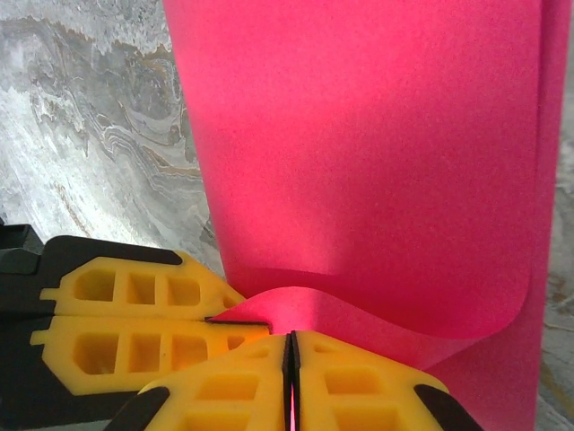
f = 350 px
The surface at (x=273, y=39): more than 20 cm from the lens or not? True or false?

False.

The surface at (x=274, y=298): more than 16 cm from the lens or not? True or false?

False.

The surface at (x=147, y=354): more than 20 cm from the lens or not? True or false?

False.

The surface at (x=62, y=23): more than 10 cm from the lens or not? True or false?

True.

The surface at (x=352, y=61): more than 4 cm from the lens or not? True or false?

True.

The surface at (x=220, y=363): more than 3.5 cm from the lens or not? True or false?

True.

